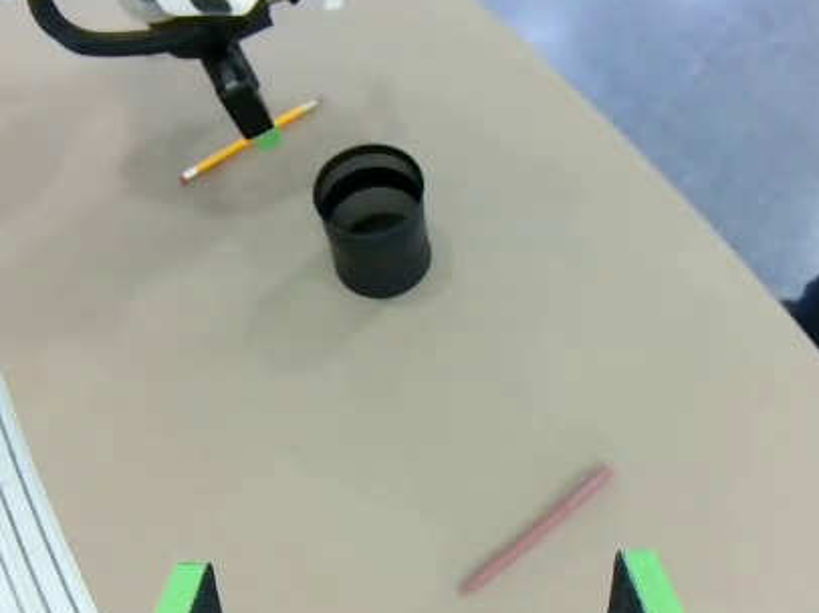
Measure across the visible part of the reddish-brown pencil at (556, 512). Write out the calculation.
Real size: about 13.8 cm
Edge pixels: (463, 591), (608, 469)
Size in pixels = sqrt((608 - 463)^2 + (591 - 469)^2) = 189 px
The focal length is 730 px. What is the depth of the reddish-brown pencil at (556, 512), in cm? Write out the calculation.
Distance from the camera = focal length * real size / size in pixels = 730 * 13.8 / 189 = 53.3 cm
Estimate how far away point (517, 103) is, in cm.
66.0
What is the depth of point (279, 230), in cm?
63.0
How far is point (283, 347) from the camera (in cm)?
58.8
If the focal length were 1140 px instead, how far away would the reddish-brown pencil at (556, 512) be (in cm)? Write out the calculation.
Distance from the camera = focal length * real size / size in pixels = 1140 * 13.8 / 189 = 83.2 cm
